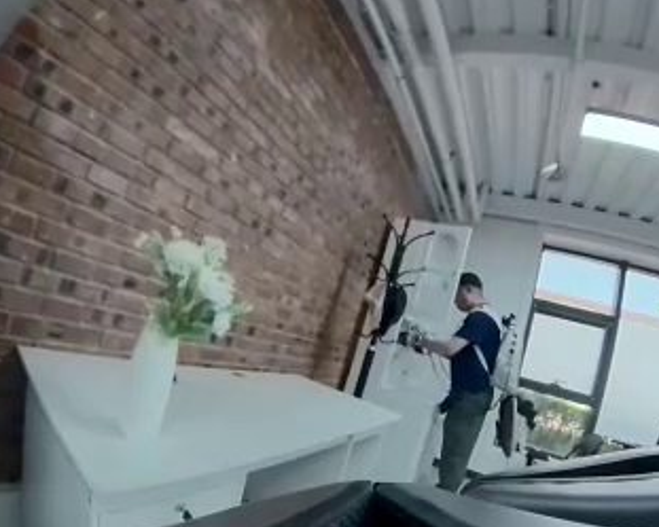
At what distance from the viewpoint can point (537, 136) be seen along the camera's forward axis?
2212 mm

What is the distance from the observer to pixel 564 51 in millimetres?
1339

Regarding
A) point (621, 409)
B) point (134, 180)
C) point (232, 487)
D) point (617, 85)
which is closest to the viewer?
point (232, 487)

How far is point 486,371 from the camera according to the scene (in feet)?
5.54

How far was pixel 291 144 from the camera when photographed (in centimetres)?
137.5

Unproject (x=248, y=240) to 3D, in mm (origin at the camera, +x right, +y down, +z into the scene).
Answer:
(-311, -94, 1256)

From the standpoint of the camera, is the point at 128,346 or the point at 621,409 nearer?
the point at 128,346

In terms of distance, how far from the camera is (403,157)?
93.55 inches

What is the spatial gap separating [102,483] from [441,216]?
133.81 inches

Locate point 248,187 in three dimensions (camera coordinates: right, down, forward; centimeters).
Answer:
(-30.3, -29.0, 122.2)

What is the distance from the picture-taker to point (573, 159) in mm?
2179

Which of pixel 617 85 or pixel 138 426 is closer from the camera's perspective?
pixel 138 426

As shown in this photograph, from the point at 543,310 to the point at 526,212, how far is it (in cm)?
103.2

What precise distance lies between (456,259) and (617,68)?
1446 millimetres

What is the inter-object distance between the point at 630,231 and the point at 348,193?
2.84m

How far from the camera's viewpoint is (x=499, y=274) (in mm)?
2995

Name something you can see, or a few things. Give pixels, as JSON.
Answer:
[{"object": "windows", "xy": [619, 350]}]

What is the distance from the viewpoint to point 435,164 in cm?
252.3
